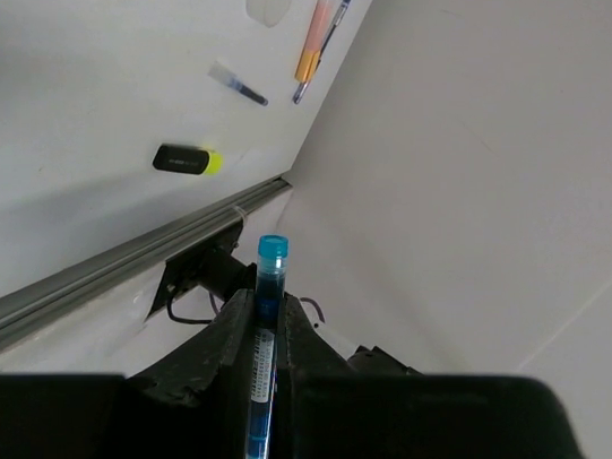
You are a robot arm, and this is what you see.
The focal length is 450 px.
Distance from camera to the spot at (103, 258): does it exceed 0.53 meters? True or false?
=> False
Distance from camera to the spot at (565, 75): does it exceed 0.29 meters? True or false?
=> True
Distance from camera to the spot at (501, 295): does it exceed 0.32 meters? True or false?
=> True
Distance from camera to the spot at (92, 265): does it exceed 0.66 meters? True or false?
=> False
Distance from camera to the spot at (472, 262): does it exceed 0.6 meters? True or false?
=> True
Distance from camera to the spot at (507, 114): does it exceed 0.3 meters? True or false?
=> True
